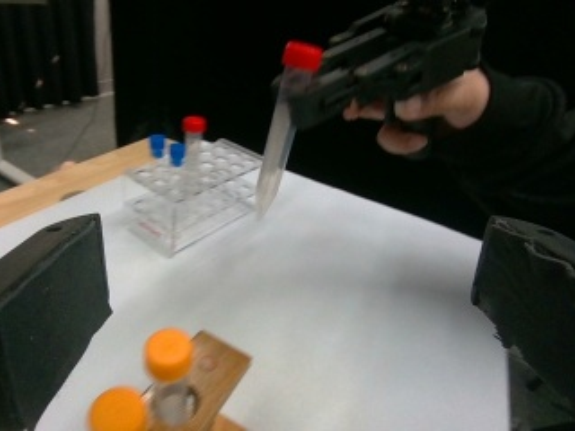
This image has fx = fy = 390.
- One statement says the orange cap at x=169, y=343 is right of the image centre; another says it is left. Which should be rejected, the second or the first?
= the first
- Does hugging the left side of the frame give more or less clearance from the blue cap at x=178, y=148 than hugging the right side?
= less
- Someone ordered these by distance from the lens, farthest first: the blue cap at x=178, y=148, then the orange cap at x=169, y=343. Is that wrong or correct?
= correct
